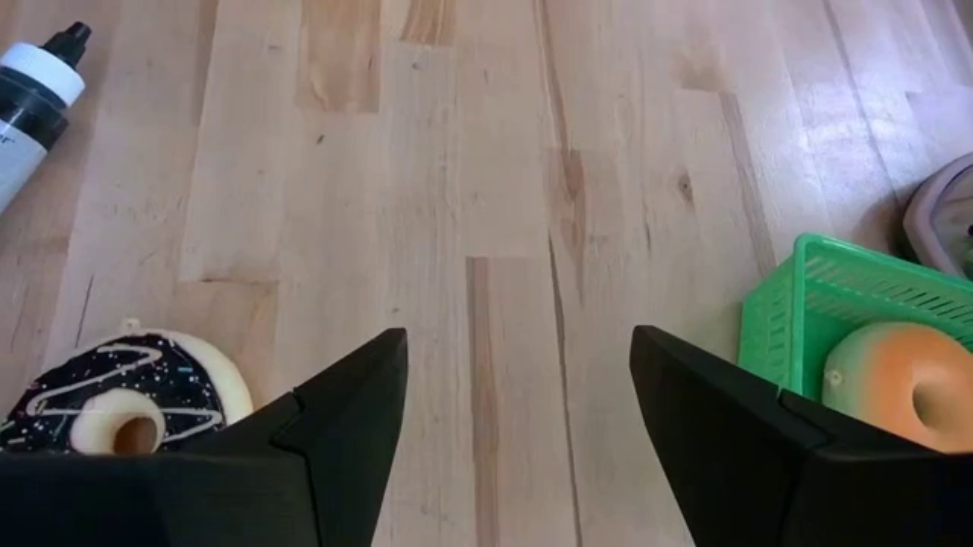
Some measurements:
### Would the donut at (x=897, y=385) be too far away for the gripper fingertips to reach if they can move at most 10 centimetres in a straight line?
Yes.

### Does pushing the gripper 7 centimetres ahead make its fingertips overshoot the green basket at (x=843, y=287)?
No.

### Relative to the green basket at (x=843, y=287), is the gripper positioned on the left or the right in this image?
Left.

